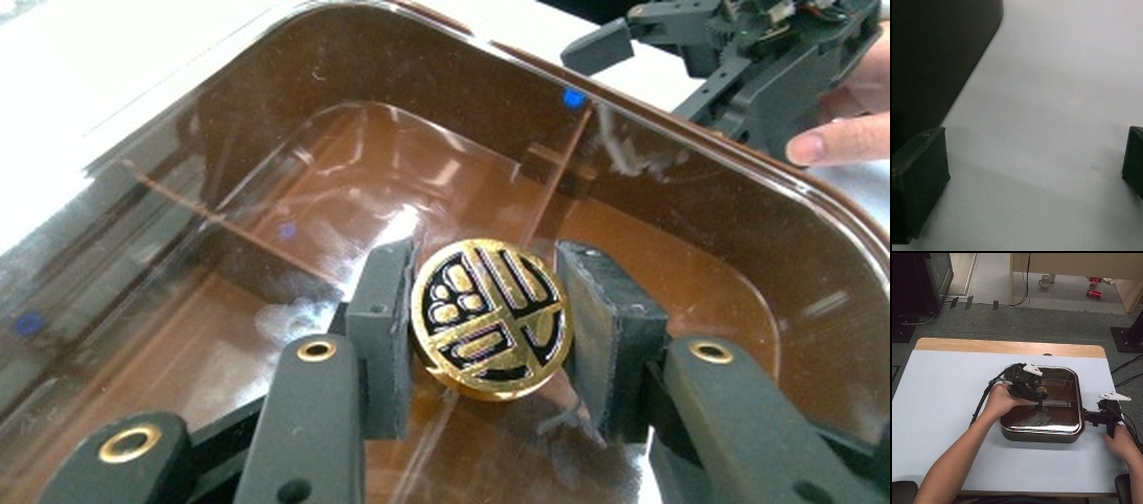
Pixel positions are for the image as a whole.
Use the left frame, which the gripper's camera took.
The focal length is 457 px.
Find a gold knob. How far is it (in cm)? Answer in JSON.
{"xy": [492, 332], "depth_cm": 9.1}
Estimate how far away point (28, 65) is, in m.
0.235
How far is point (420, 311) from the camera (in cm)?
9.2
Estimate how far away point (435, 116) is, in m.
0.235
